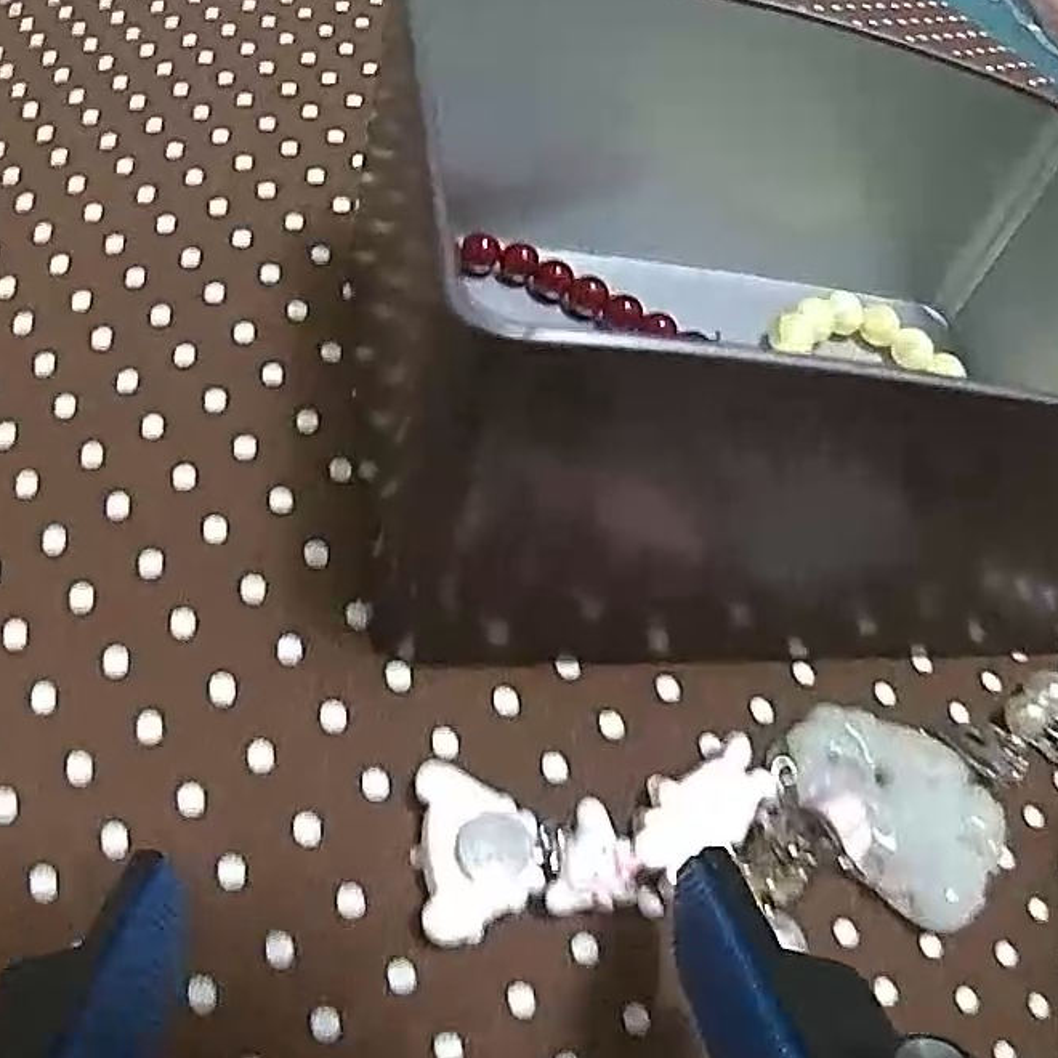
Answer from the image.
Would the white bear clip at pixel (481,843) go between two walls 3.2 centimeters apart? Yes
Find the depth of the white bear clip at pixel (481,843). It's about 13.2 centimeters away.
